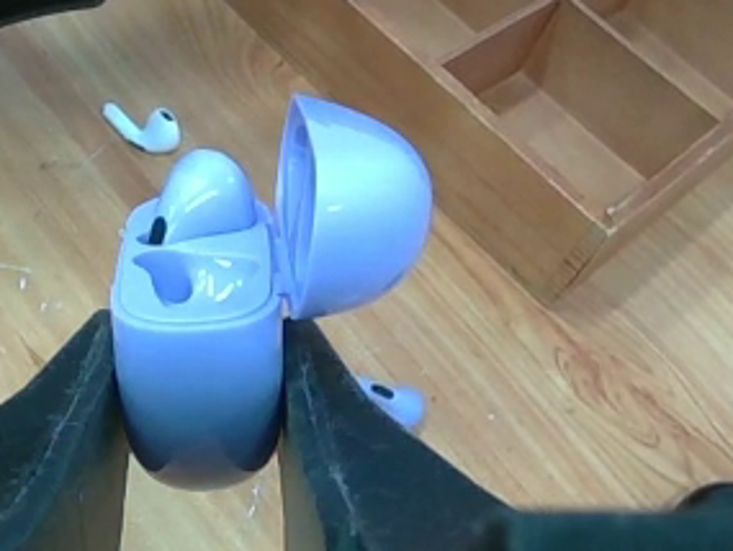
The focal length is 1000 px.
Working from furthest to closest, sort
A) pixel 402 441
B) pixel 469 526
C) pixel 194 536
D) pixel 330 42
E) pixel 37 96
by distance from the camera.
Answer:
pixel 330 42 > pixel 37 96 > pixel 194 536 > pixel 402 441 > pixel 469 526

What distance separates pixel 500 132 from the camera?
357 mm

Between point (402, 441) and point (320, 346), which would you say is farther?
point (320, 346)

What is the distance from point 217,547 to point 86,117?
6.65 inches

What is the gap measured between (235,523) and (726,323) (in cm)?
21.3

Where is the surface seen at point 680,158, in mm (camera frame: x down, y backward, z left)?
(-43, -378, -113)

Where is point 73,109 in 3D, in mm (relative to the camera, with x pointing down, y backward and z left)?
(-63, -369, 112)

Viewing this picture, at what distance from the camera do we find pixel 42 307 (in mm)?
320

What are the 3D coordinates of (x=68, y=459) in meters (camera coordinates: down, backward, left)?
(0.017, -0.091, 0.028)

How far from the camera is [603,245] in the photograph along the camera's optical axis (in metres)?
0.355

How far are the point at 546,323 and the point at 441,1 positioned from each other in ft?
0.547

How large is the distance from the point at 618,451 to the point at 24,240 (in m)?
0.215

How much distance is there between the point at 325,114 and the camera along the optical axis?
0.122 meters

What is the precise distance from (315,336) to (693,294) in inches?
12.02

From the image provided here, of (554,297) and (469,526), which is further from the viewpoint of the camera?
(554,297)

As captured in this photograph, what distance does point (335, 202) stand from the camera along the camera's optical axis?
111mm

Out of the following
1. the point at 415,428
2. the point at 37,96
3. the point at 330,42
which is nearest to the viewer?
the point at 415,428

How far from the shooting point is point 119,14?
1.325ft

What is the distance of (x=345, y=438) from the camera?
0.098 metres

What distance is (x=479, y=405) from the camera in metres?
0.350

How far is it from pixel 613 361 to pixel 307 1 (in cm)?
17.9

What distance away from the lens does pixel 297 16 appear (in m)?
0.399

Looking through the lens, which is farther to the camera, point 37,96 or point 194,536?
point 37,96
